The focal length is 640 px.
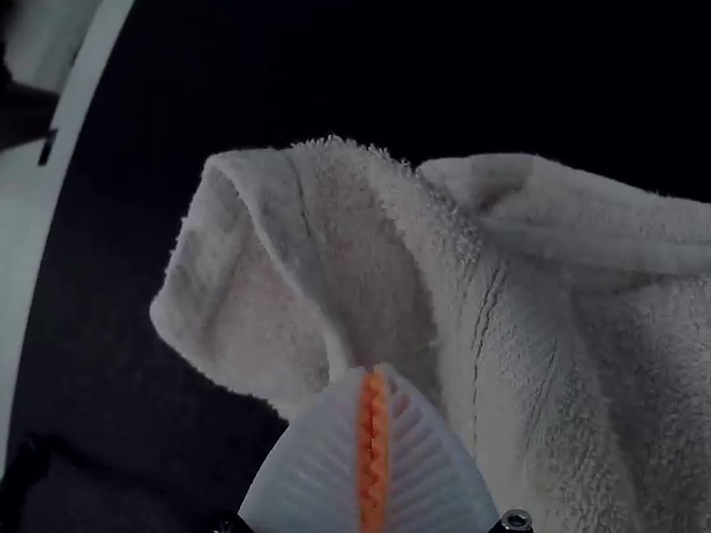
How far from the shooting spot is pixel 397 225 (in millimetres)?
153

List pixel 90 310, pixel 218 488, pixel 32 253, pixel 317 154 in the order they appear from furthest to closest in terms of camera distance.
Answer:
pixel 32 253 → pixel 90 310 → pixel 218 488 → pixel 317 154

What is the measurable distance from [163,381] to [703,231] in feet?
0.968

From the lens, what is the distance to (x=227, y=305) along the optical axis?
17.9 centimetres

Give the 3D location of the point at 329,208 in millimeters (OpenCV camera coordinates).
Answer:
(-6, -14, 150)

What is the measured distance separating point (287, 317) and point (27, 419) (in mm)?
455

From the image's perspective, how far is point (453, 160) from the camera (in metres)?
0.195

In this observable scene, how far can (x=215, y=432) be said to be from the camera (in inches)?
12.02

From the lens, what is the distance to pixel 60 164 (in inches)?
24.63

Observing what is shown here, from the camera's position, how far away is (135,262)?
0.403 metres

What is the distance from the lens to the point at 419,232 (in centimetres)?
15.1

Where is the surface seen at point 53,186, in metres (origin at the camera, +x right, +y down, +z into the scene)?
(-0.332, -0.089, 0.624)

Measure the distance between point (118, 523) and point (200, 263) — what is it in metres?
0.271

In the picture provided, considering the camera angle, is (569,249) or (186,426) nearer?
(569,249)

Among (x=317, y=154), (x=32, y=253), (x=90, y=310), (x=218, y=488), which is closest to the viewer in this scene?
(x=317, y=154)

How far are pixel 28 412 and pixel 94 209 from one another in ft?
0.670

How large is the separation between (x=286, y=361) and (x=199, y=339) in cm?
2.7

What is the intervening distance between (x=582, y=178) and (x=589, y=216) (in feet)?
0.040

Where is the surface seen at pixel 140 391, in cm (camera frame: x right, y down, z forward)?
(-13.2, 7.6, 36.4)

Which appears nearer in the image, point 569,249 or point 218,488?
point 569,249

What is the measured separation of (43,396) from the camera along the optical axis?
480 millimetres

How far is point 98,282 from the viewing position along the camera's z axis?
0.439 m
